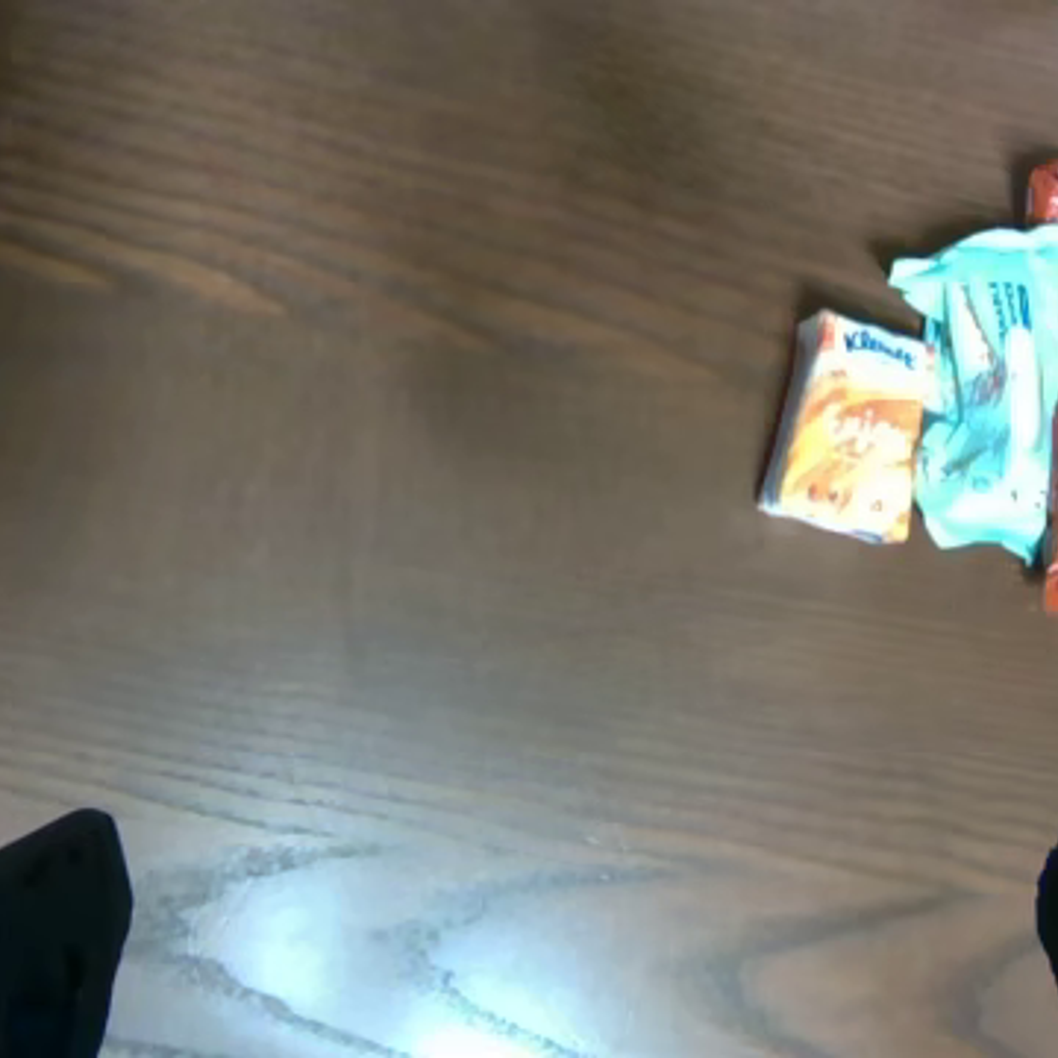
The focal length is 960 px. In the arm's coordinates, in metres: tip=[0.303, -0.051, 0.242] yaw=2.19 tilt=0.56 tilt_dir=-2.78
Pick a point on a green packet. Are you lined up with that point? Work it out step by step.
Green packet: pixel (991, 292)
Going straight down, the gripper lands at: (466, 683)
Offset right in the image ≈ 0.179 m
Offset up in the image ≈ 0.139 m
Image right, in the arm's axes = (cos(yaw), sin(yaw)) = (cos(2.19), sin(2.19)) = (-0.580, 0.814)
Image up, in the arm's axes = (-sin(yaw), cos(yaw)) = (-0.814, -0.580)
Move = offset right * image right + offset up * image up = 0.179 * (-0.580, 0.814) + 0.139 * (-0.814, -0.580) = (-0.217, 0.065) m
Goal = tip + move = (0.303, -0.051) + (-0.217, 0.065) = (0.086, 0.014) m
Distance to move = sqrt((-0.217)^2 + 0.065^2) = 0.227 m
Lined up (within 0.02 m)? 0.227 >= 0.02, so no
